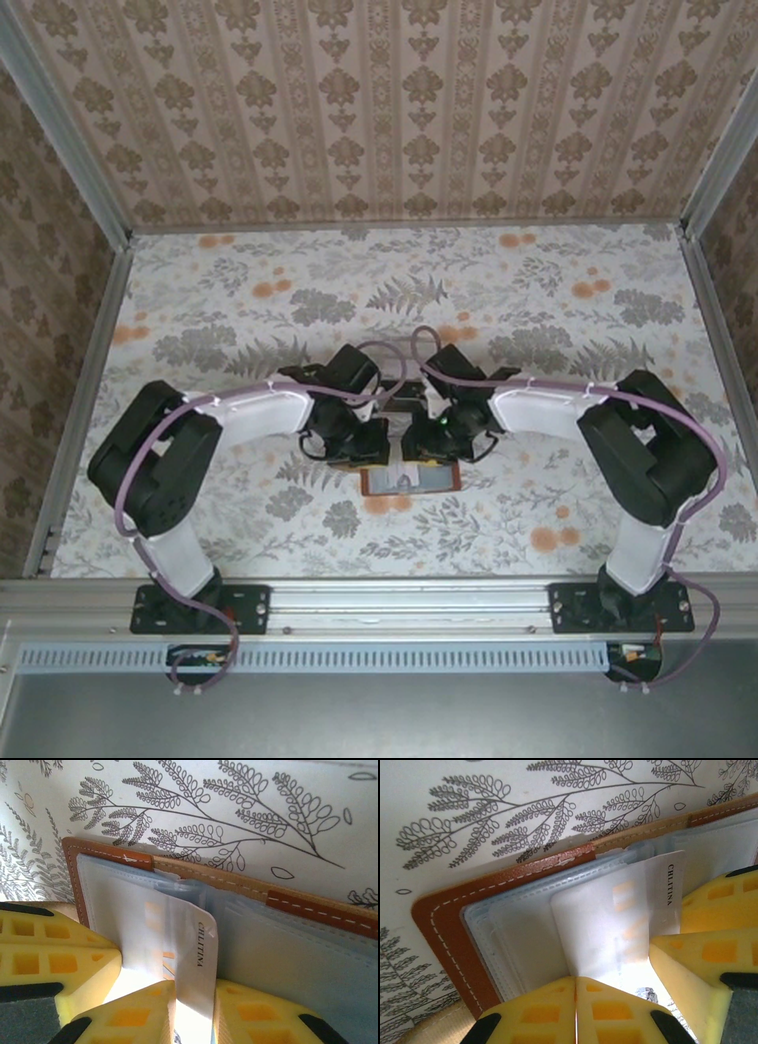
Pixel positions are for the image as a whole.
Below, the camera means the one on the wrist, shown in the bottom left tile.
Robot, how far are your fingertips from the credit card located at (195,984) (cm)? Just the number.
0.7
